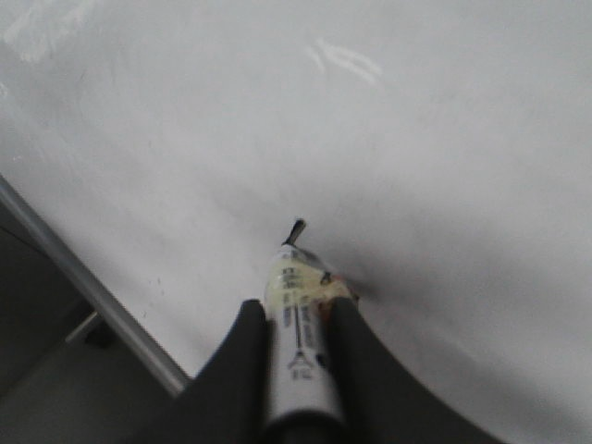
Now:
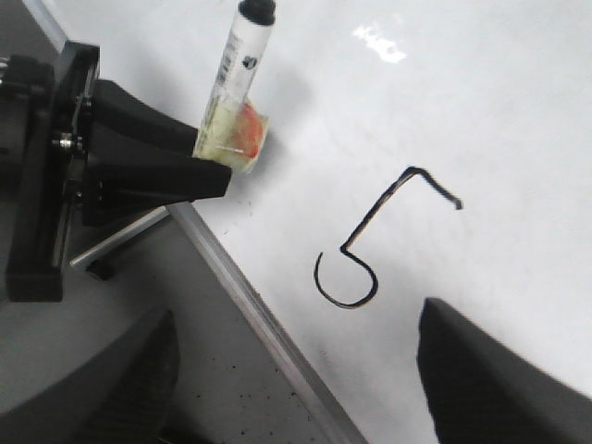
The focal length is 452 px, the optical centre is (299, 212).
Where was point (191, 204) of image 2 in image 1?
[109, 289]
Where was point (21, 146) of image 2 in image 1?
moved
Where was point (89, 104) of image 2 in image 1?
moved
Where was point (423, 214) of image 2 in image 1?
hidden
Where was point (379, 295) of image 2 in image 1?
hidden
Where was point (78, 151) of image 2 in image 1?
moved
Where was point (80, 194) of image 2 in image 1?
moved
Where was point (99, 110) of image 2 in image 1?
moved
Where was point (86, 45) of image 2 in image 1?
moved
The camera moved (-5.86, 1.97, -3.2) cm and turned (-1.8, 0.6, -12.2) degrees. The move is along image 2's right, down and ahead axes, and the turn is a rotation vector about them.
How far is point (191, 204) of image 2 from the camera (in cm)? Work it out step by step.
Same point in image 1: (109, 289)
Lens distortion: small
Corrected for the turn = (109, 289) rotated by (1.8, -0.6, 12.2) degrees = (94, 233)
Shift in x = 94 - 191 = -97 px
Pixels from centre = 94 - 299 = -205 px
Depth = (focal length * move right - pixels from centre * move ahead) / shift = (452 * (-5.86) - (-205) * (-3.2)) / (-97) = (-2648.72 - 656) / (-97) = -3304.72 / (-97) = 34.1 cm
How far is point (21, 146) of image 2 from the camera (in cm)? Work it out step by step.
Same point in image 1: it moved, so can't triangulate
Depth ~ 19.2 cm
